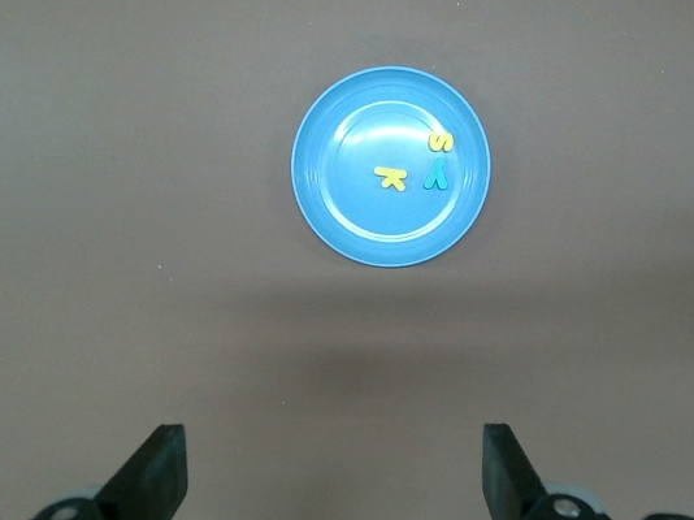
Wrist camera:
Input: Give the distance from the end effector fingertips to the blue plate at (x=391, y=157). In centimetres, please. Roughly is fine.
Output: Estimated at 38 cm.
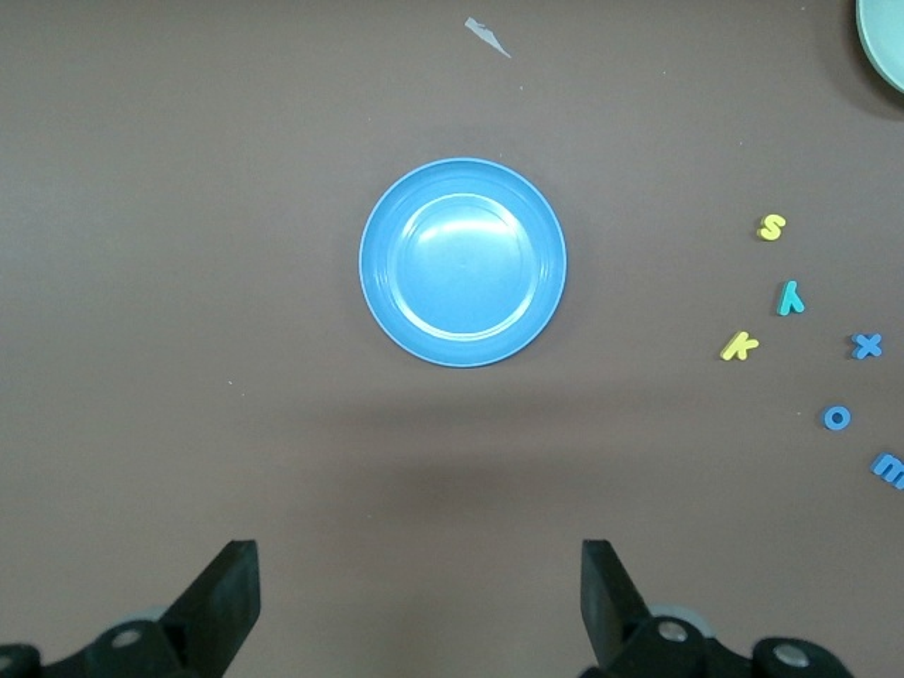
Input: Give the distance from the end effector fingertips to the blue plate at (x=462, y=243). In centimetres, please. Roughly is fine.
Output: Estimated at 40 cm.
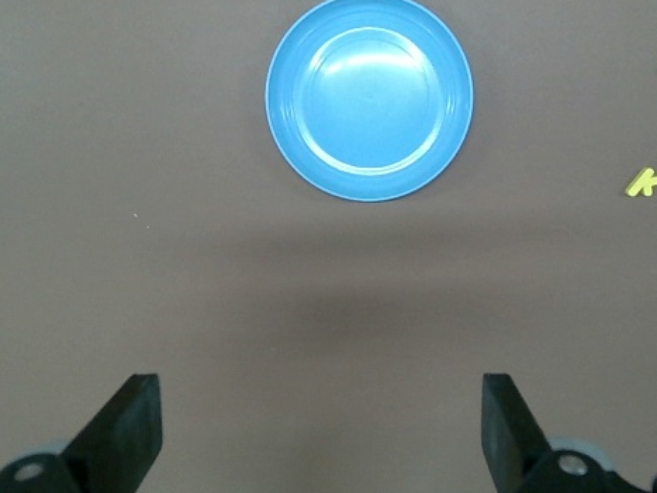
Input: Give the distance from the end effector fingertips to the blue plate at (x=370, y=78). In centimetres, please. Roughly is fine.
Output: Estimated at 40 cm.
